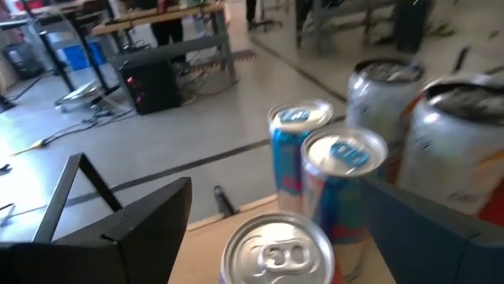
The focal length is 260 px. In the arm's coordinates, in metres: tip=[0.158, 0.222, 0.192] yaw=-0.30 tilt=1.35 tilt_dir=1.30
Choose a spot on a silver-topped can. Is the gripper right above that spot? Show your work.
Silver-topped can: at (276, 252)
Going straight down, the gripper lands at: (283, 248)
Offset right in the image ≈ -0.004 m
Offset up in the image ≈ 0.000 m
Image right, in the arm's axes = (cos(yaw), sin(yaw)) = (cos(-0.30), sin(-0.30)) = (0.955, -0.296)
Image up, in the arm's axes = (-sin(yaw), cos(yaw)) = (0.296, 0.955)
Move = offset right * image right + offset up * image up = -0.004 * (0.955, -0.296) + 0.000 * (0.296, 0.955) = (-0.004, 0.001) m
Goal = tip + move = (0.158, 0.222) + (-0.004, 0.001) = (0.154, 0.223) m
Length of the move = sqrt((-0.004)^2 + 0.001^2) = 0.004 m
Lined up (within 0.02 m)? 0.004 < 0.02, so yes
